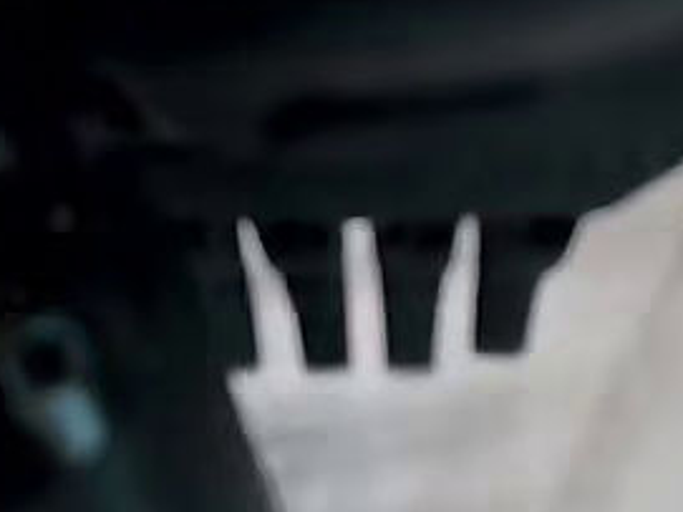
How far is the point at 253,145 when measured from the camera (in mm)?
63

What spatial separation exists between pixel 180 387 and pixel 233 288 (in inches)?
1.58

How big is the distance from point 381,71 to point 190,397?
0.101 feet

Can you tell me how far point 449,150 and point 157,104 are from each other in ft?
0.08

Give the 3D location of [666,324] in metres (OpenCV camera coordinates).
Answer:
(0.236, 0.048, 0.533)

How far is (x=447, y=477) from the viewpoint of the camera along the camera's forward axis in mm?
523

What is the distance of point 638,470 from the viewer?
51.2 cm

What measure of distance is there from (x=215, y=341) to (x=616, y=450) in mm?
510

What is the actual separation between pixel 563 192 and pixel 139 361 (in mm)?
41

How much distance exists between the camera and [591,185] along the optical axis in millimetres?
72

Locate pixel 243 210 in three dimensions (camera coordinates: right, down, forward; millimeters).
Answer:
(-9, -4, 71)

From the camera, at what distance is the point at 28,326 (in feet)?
0.18

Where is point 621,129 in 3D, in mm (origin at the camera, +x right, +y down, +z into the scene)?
(24, -11, 66)

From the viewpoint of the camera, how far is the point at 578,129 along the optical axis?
65 mm

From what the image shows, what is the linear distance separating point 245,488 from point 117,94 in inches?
1.41

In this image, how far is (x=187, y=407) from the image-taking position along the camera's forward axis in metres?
0.07

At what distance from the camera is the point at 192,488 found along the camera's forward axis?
0.212 ft

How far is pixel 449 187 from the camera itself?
0.231ft
